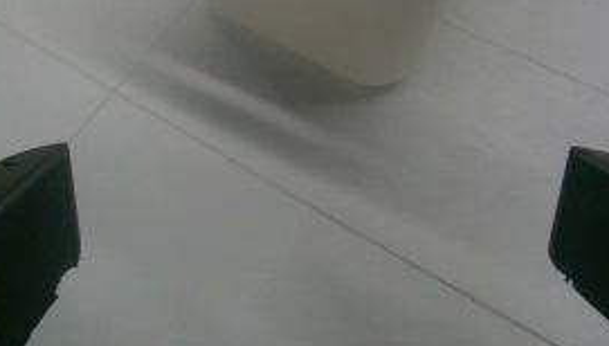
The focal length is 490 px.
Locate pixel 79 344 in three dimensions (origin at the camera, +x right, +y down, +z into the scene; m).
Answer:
(-0.068, 0.052, 0.146)

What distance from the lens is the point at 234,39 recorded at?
0.617ft

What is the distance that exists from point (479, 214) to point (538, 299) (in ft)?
0.099

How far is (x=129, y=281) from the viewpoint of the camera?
0.154 meters

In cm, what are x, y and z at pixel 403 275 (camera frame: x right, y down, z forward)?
(3.1, 3.2, 15.9)

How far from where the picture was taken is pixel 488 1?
0.201m

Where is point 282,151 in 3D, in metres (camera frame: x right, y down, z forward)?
(-0.008, -0.008, 0.172)

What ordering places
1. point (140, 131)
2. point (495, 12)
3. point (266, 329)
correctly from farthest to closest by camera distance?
point (495, 12)
point (140, 131)
point (266, 329)

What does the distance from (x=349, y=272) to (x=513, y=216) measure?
5.8 cm

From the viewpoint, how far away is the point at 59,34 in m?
0.186

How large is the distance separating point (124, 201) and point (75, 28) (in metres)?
0.079

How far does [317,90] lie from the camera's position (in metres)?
0.181

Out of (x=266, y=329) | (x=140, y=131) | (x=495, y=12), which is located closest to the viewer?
(x=266, y=329)

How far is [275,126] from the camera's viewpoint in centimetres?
17.5

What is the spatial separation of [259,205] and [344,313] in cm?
4.3

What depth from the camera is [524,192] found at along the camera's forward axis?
0.561ft

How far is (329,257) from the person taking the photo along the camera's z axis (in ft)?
0.523

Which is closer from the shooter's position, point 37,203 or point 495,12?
point 37,203

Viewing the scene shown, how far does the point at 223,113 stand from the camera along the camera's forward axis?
17.6 cm

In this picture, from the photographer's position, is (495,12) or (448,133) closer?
(448,133)

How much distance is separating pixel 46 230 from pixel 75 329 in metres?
0.086

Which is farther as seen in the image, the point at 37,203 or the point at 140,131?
the point at 140,131

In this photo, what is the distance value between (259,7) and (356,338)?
0.363ft
